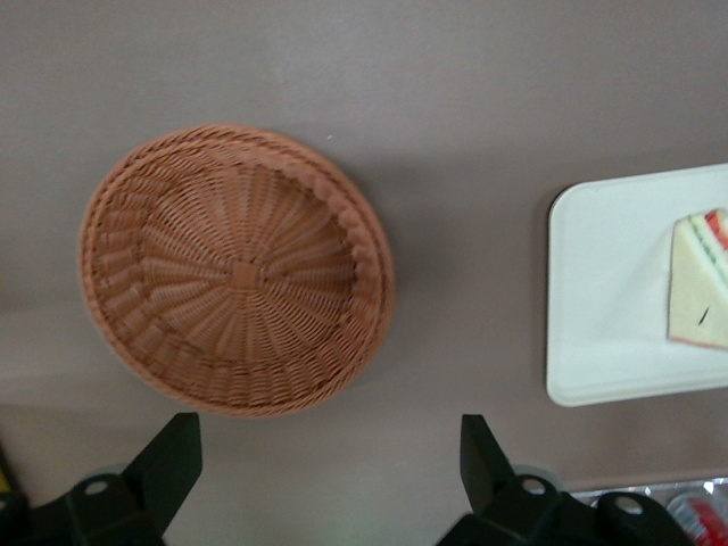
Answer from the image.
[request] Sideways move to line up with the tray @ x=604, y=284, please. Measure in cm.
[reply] 27.3 centimetres right
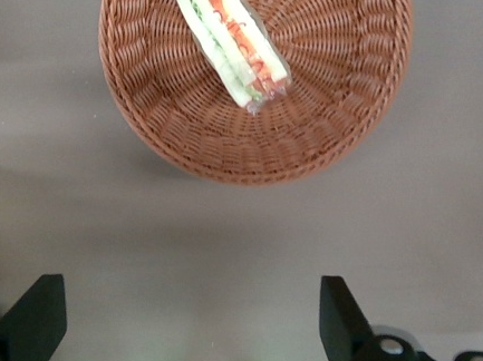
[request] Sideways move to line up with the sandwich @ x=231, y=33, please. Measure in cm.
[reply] 1.6 centimetres right
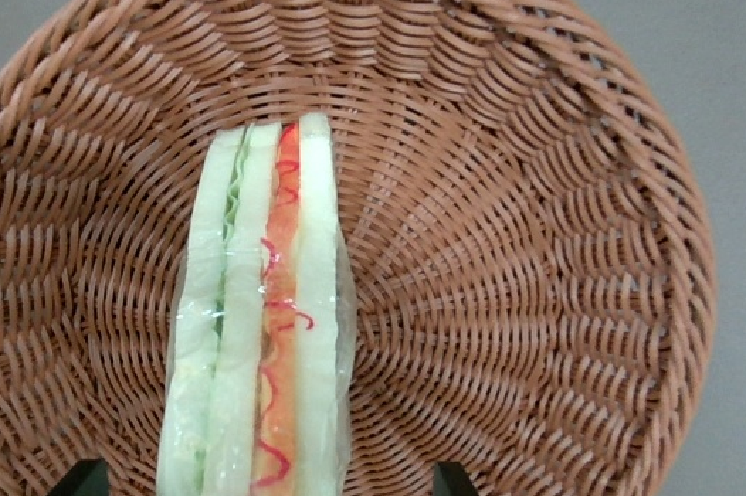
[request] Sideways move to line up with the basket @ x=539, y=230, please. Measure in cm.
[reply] 10.9 centimetres right
